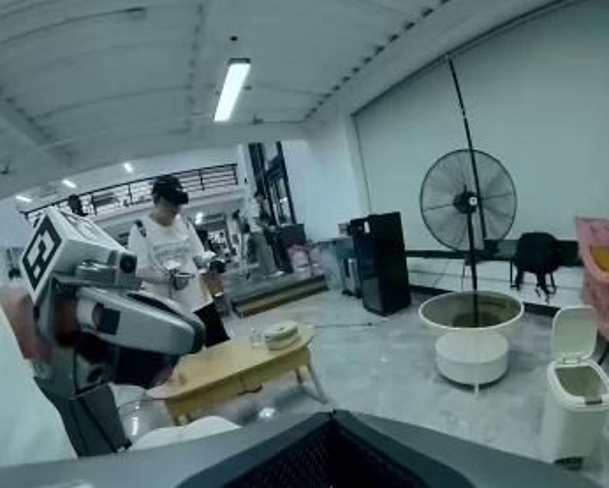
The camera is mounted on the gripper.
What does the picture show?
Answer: It shows a person wearing a headset near a wooden table in a large room, with robotic equipment in the foreground.
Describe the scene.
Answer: A large indoor room with a pale floor holds a low wooden table, a big black fan, a round two-tiered stand and a white bin with its lid open. A person in a white T-shirt and a dark headset stands behind the table, with a black cabinet-like appliance further back. Part of a grey robotic device with a black-and-white square marker is close to the camera on the left.
Depth reading at the spot at pixel column 389, row 273?
Answer: 8.5 feet
Which sits in front relative to the camera, the spot at pixel column 393, row 316 or the spot at pixel column 560, row 314?
Answer: the spot at pixel column 560, row 314
Please determine whether the spot at pixel column 351, row 222 is closer to the camera than the bin at column 578, row 404.
Answer: nope
Give me the depth of the spot at pixel column 440, row 101.
Answer: 8.2 feet
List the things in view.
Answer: A person with a headset, a wooden table, a fan, a round stand, an open white bin, a black backpack, a black cabinet-like appliance, ceiling lights and robotic equipment.
